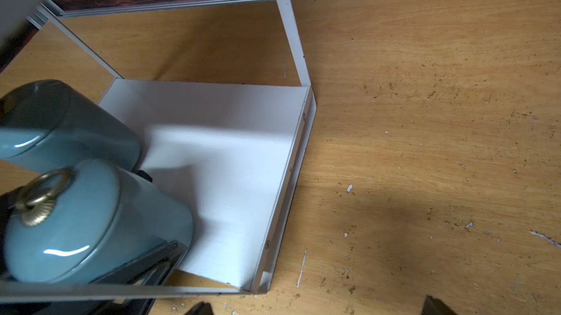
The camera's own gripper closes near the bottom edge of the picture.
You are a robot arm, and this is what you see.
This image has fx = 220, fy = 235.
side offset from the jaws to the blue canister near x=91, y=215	13.0 cm to the left.
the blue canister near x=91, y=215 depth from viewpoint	13.0 cm.
